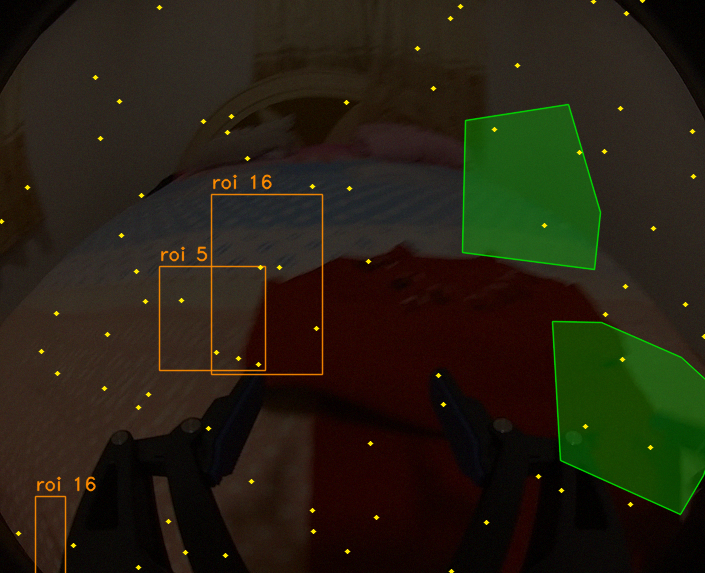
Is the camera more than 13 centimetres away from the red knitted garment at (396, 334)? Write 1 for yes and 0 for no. 1
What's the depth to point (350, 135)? Maybe 139.7 centimetres.
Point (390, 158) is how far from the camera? Depth: 104.9 centimetres.
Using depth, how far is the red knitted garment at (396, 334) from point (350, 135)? About 155.5 centimetres, straight-line.
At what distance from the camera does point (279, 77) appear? Roughly 115.3 centimetres from the viewpoint.
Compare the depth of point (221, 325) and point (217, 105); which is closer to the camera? It's point (221, 325).
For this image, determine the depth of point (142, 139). Estimated at 125.9 centimetres.
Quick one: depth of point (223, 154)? 115.9 centimetres.
